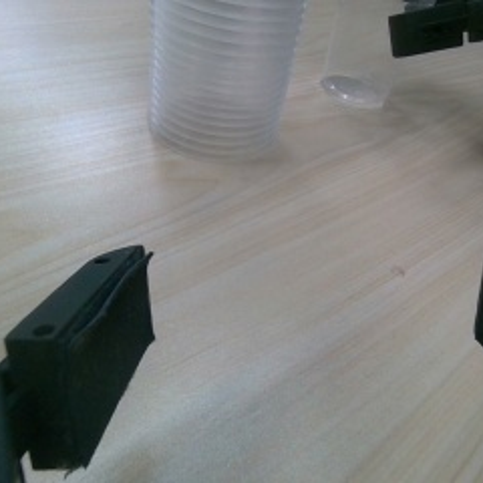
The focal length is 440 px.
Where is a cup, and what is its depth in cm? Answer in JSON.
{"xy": [226, 41], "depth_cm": 18.2}
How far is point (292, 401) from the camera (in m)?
0.14
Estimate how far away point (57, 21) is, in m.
0.30
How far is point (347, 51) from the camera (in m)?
0.28
